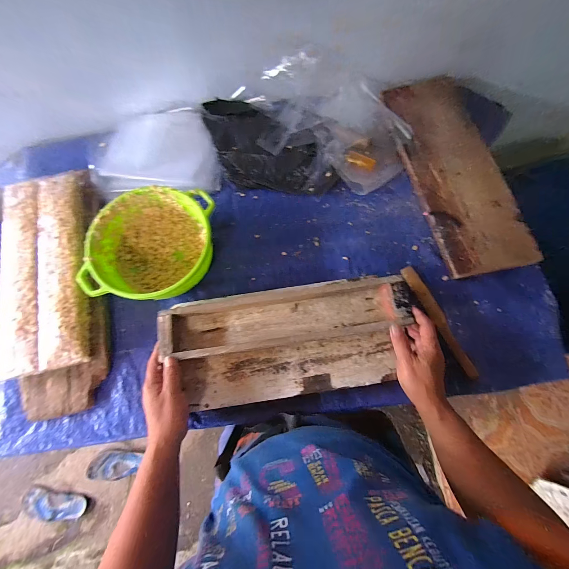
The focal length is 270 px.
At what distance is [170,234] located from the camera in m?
0.55

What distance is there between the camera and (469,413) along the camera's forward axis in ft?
3.93

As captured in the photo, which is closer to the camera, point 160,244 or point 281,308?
point 281,308

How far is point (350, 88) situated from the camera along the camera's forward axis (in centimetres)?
61.8

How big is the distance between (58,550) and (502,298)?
1833 millimetres

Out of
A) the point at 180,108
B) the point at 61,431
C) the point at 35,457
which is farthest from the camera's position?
the point at 35,457

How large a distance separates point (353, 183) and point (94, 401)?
2.152 ft

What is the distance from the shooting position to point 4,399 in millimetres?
484

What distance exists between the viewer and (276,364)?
466mm

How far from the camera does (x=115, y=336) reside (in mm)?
501

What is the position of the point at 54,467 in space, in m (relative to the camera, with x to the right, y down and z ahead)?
(-1.068, 0.851, 1.245)

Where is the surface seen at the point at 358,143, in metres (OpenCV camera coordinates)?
(0.166, -0.318, 0.606)

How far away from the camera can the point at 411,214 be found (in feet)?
1.86

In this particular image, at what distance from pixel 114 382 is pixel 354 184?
0.61 meters

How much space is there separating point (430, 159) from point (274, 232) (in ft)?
1.23

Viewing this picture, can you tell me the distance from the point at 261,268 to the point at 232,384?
0.738ft

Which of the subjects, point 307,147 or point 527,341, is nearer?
point 527,341

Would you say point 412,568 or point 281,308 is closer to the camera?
point 412,568

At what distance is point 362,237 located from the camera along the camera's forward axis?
1.823 feet

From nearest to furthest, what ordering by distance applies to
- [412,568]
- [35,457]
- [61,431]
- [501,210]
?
[412,568] → [61,431] → [501,210] → [35,457]

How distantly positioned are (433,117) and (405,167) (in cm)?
15.0

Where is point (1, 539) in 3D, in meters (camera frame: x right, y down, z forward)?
(-1.204, 1.087, 1.144)

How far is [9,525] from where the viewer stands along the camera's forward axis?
3.830 feet
